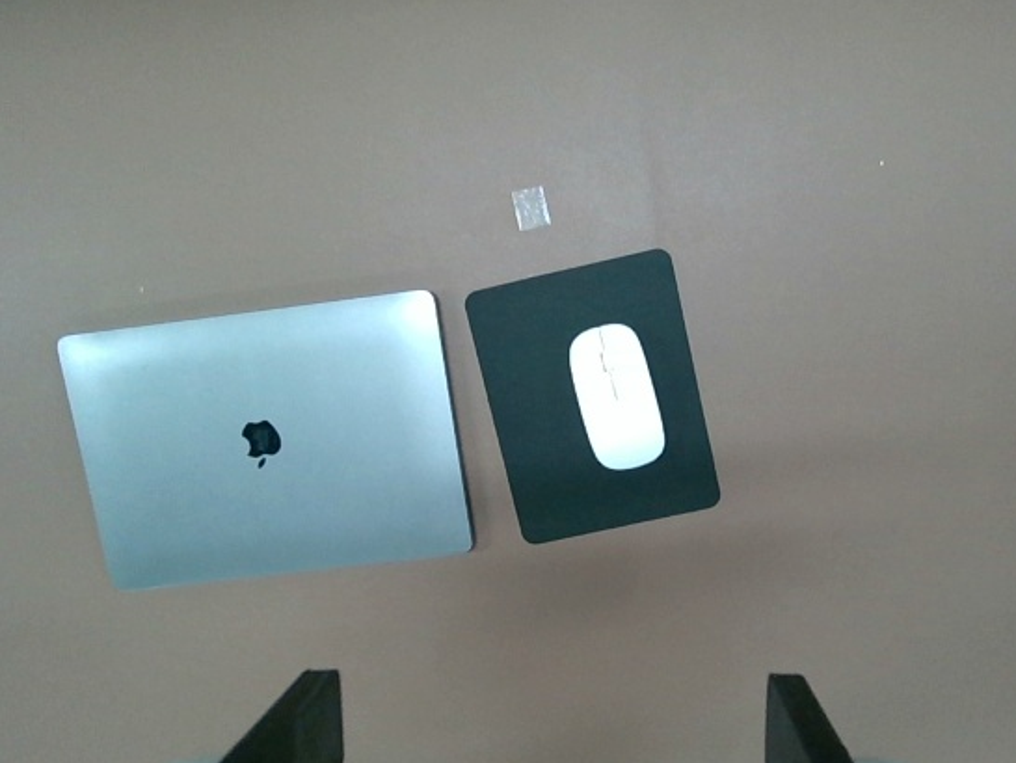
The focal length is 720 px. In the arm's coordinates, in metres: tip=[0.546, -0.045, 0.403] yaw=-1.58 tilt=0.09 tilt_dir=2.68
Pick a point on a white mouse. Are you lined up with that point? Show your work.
White mouse: pixel (609, 371)
Spot straight below the gripper: (609, 407)
Offset right in the image ≈ 0.001 m
Offset up in the image ≈ 0.029 m
Image right, in the arm's axes = (cos(yaw), sin(yaw)) = (cos(-1.58), sin(-1.58)) = (-0.009, -1.000)
Image up, in the arm's axes = (-sin(yaw), cos(yaw)) = (1.000, -0.009)
Move = offset right · image right + offset up · image up = 0.001 · (-0.009, -1.000) + 0.029 · (1.000, -0.009) = (0.029, -0.001) m
Target = tip + move = (0.546, -0.045) + (0.029, -0.001) = (0.575, -0.046) m
Length of the move = √(0.029² + (-0.001)²) = 0.029 m
Lined up (within 0.02 m)? 0.029 ≥ 0.02, so no
